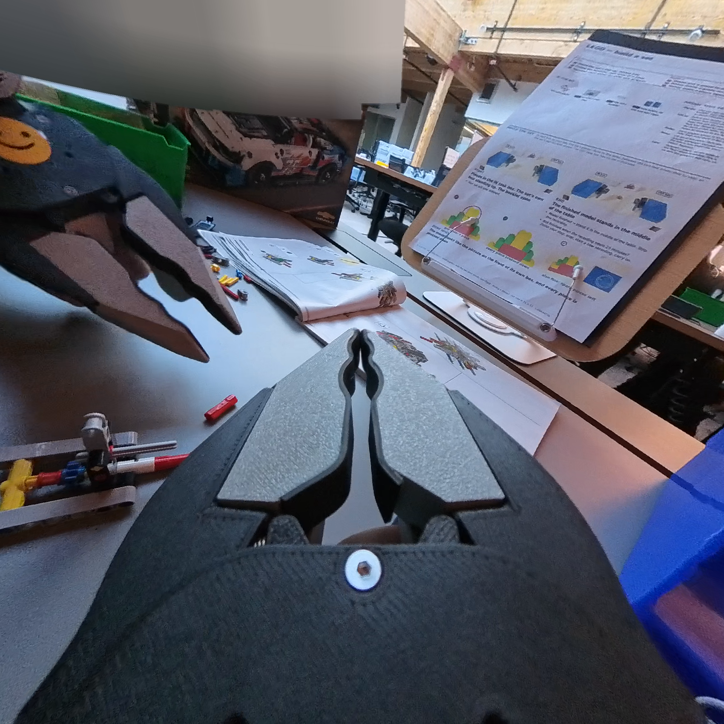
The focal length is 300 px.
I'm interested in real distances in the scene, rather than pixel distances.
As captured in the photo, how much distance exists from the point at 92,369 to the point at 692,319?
1.98 m

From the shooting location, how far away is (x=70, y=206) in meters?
0.17

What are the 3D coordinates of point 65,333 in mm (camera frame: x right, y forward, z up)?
(-220, 226, 21)

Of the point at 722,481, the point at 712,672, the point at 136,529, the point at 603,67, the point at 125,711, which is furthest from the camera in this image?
the point at 603,67

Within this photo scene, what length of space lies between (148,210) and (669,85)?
65.4 cm

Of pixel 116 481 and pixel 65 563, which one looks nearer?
pixel 65 563

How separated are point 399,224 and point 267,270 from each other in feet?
7.96

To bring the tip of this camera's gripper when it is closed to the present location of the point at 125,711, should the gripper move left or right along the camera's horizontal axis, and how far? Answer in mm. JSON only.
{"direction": "left", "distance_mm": 28}

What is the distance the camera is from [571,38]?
4792 millimetres

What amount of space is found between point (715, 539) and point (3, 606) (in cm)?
28.1

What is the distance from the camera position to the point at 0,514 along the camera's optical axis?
0.418 feet

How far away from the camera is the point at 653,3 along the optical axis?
4.04 m

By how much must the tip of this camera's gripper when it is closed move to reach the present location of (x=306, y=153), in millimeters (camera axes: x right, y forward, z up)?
(-124, 525, 452)

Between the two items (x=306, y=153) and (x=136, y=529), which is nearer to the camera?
(x=136, y=529)

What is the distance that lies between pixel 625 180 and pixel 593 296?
0.16 metres

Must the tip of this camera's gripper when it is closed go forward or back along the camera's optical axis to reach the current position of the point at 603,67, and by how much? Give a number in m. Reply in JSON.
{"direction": "forward", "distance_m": 0.301}

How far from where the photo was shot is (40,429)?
16.7cm

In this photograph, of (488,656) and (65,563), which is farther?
(65,563)

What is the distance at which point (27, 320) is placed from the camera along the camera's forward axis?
8.89 inches

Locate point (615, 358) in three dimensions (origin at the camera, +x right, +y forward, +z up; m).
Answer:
(1.327, 1.589, 0.019)

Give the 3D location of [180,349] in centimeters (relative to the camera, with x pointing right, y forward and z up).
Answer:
(-11.6, 19.5, 0.8)

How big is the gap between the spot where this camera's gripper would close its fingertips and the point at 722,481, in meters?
0.23

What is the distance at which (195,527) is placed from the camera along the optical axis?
0.06m

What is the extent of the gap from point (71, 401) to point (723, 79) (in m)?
0.78

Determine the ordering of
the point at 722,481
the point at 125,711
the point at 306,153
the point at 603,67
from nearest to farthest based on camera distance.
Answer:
1. the point at 125,711
2. the point at 722,481
3. the point at 603,67
4. the point at 306,153

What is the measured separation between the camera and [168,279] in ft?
0.72

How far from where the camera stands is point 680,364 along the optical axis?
1441 mm
